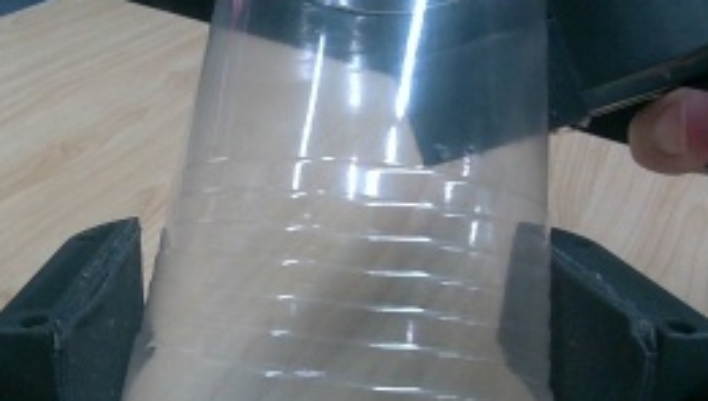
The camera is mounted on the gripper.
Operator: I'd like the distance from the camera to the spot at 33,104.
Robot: 33.3 cm.
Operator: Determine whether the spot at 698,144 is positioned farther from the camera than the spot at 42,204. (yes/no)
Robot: No.
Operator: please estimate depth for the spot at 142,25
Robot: 44.2 cm.
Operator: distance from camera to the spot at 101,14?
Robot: 45.2 cm.
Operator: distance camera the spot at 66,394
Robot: 6.4 cm.
